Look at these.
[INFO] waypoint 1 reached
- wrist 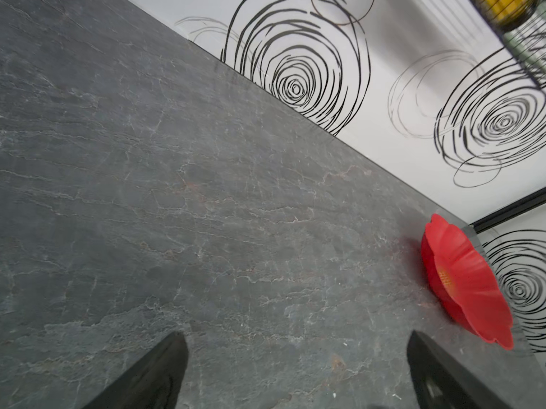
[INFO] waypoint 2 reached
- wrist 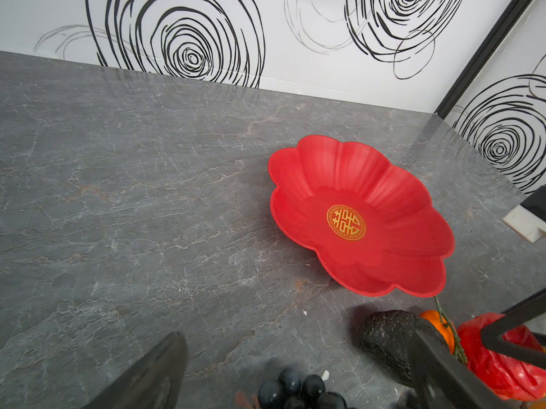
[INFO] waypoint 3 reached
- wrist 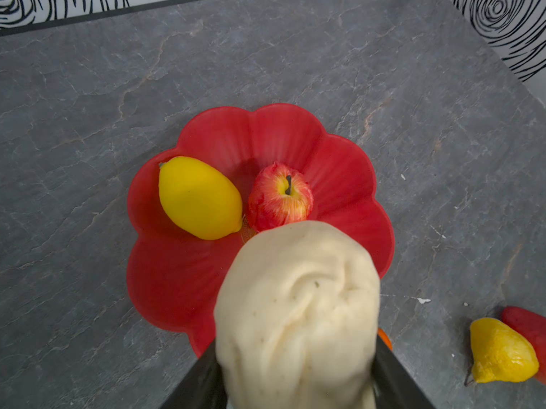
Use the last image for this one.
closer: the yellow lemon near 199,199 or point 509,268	the yellow lemon near 199,199
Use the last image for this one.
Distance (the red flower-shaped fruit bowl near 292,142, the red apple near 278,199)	0.098 m
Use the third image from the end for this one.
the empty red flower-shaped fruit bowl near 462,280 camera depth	0.503 m
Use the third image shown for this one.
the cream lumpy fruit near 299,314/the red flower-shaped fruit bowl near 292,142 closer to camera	the cream lumpy fruit
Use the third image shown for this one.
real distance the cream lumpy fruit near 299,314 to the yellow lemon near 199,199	0.174 m
